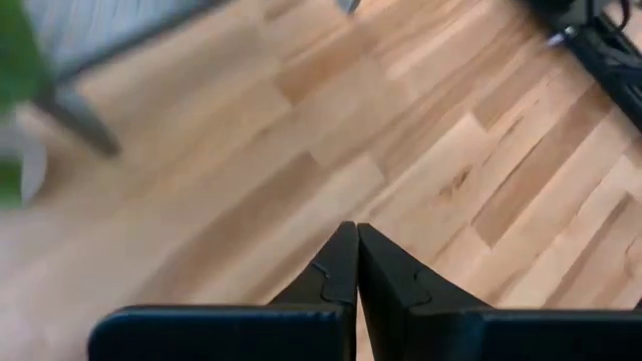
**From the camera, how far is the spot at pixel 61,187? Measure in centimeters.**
28 centimeters

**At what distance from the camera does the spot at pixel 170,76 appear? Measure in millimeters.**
323 millimeters

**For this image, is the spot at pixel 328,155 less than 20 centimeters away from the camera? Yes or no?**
no

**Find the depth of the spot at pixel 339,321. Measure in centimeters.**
3 centimeters

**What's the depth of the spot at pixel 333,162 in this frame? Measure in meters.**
0.34 meters

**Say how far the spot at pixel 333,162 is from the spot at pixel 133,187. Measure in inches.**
8 inches

